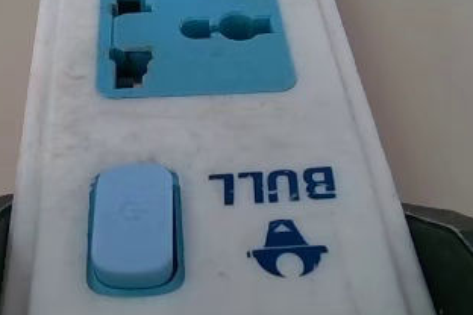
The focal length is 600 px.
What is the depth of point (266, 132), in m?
0.090
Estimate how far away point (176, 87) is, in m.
0.096
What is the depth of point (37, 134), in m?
0.092
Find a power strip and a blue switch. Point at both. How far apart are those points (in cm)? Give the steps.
Power strip: at (213, 270), depth ≈ 7.7 cm
Blue switch: at (135, 199), depth ≈ 8.0 cm
Gap in the image plane ≈ 1.3 cm
Depth gap = 8.0 − 7.7 = 0.3 cm
Distance = √(gap in the image plane² + depth gap²) = √(1.3² + 0.3²) = 1.3 cm
